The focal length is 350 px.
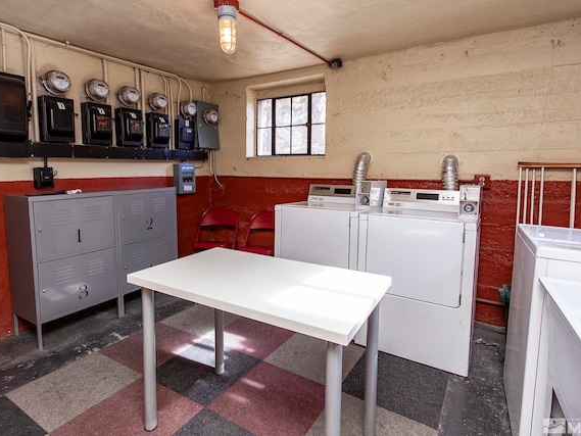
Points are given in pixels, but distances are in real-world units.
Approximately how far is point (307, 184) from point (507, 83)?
2001 mm

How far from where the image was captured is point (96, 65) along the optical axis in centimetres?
327

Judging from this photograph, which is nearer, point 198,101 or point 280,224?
point 280,224

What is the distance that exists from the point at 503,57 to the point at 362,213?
1.71 m

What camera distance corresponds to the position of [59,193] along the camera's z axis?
9.24 feet

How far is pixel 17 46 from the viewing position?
2.74m

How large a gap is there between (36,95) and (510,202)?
403 centimetres

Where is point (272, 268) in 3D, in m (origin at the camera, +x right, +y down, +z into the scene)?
(-0.10, 0.28, 1.95)

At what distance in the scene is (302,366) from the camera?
247 cm

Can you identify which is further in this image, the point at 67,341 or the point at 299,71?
the point at 299,71

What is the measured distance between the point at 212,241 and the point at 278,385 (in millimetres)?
2607

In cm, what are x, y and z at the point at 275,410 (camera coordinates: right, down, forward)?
(-9, 111, 202)

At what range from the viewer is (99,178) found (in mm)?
3401

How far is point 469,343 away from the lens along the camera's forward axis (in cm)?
240

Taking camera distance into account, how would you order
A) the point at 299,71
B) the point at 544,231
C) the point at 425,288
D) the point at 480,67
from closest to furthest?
1. the point at 544,231
2. the point at 425,288
3. the point at 480,67
4. the point at 299,71

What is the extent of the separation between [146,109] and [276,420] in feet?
10.8

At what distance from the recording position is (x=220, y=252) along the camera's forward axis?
7.47 feet

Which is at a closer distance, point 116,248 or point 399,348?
point 399,348

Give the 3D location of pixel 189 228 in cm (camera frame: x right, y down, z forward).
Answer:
(-128, 13, 439)

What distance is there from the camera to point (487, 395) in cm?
221

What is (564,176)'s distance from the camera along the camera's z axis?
2.76 m

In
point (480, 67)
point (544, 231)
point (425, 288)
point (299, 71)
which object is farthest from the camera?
point (299, 71)

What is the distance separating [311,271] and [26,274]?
90.2 inches
